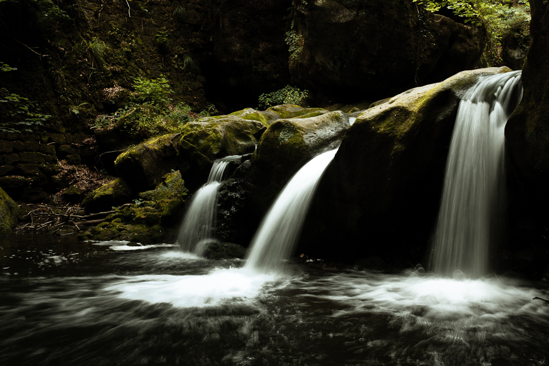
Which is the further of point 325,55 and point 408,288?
point 325,55

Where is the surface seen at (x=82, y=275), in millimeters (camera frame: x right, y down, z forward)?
(-2440, 1173, 3918)

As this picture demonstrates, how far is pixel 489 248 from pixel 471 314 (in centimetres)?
126

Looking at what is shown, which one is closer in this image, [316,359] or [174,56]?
[316,359]

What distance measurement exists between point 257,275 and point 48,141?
973 centimetres

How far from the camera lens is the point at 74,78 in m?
11.0

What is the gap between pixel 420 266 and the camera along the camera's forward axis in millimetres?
3971

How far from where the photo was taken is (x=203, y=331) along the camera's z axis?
2.33m

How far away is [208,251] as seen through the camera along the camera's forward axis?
17.6 feet

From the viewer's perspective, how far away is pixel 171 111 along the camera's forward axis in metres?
11.9

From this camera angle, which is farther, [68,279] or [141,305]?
[68,279]

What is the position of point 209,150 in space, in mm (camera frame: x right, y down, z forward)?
(-1427, -717, 6816)

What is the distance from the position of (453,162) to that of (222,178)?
421 centimetres

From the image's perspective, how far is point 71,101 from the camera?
10.7 metres

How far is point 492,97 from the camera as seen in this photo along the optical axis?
3.77 metres

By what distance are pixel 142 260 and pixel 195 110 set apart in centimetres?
1003

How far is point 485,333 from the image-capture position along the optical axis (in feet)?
7.15

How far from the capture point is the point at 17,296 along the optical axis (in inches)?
121

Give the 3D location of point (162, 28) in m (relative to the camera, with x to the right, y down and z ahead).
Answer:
(-4.88, -6.74, 13.41)

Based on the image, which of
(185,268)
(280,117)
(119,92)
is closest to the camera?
(185,268)

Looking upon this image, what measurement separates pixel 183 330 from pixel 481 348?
6.77 ft

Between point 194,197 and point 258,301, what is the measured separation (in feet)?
14.0

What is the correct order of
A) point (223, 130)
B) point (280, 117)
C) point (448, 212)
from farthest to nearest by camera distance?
1. point (280, 117)
2. point (223, 130)
3. point (448, 212)
